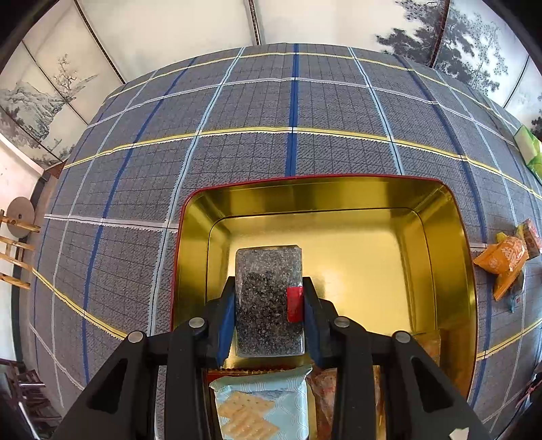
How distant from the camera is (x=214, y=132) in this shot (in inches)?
7.96

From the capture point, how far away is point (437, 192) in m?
0.107

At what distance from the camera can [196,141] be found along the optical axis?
0.201 metres

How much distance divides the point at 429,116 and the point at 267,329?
0.304m

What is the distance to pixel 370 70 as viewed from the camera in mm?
228

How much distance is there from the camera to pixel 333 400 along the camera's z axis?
91 mm

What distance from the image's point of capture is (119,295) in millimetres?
151

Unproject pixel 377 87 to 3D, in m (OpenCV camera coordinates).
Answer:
(0.149, -0.197, 0.209)

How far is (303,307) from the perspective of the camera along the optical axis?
0.332 feet

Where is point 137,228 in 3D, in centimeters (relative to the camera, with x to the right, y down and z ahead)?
(-12.8, -0.1, 17.3)

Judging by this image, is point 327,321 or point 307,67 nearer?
point 327,321

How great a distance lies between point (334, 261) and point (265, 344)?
7.5 cm

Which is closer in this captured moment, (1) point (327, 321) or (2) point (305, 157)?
(1) point (327, 321)

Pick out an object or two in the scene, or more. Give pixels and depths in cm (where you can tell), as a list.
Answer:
- dark speckled snack bar (268,301): 10.4 cm
- cracker packet (261,403): 8.8 cm
- gold tin (451,244)

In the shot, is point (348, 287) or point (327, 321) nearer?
point (327, 321)

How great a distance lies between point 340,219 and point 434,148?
158mm

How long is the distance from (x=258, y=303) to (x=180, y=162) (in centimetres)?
16.4

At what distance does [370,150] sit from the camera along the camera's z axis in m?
0.172
